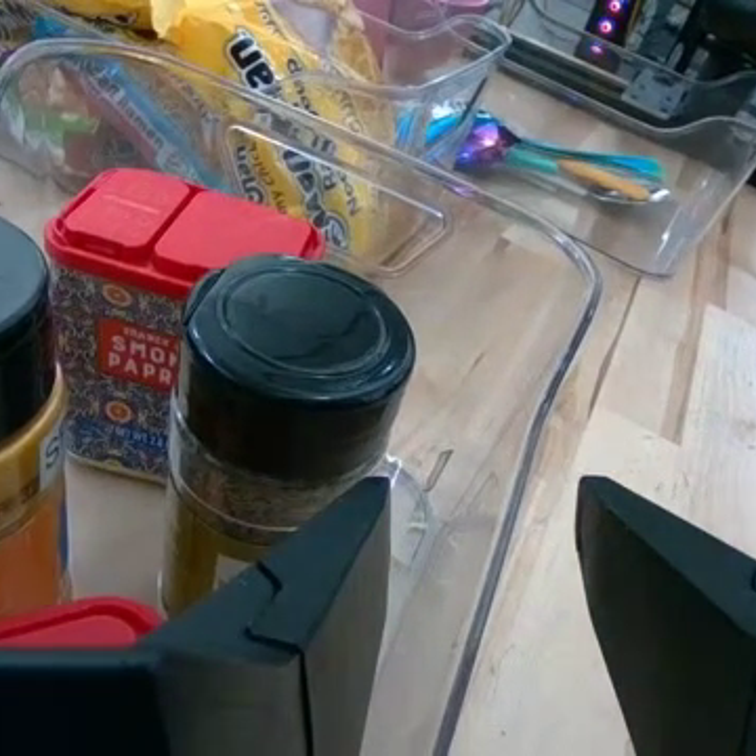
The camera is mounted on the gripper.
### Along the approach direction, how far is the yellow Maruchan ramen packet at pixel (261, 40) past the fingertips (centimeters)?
20.2 centimetres

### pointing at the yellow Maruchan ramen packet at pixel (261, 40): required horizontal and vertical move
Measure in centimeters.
left by 7.7 centimetres / up by 9.2 centimetres

